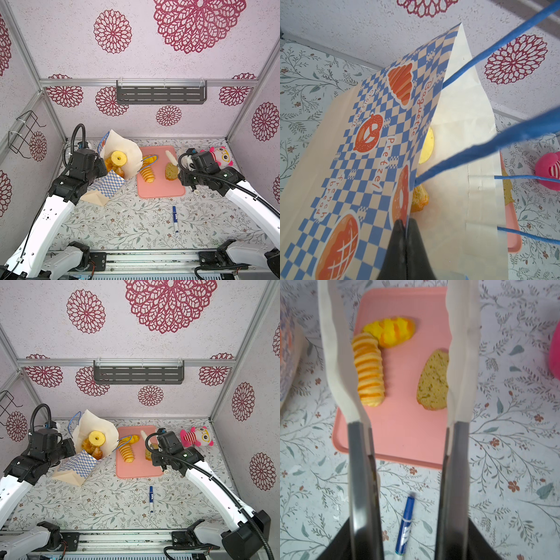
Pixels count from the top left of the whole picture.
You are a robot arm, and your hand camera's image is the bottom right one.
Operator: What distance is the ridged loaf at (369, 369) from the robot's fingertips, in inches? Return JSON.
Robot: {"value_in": 10.6}
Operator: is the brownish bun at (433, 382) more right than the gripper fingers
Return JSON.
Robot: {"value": true}
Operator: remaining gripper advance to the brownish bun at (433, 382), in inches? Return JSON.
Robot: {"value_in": 9.5}
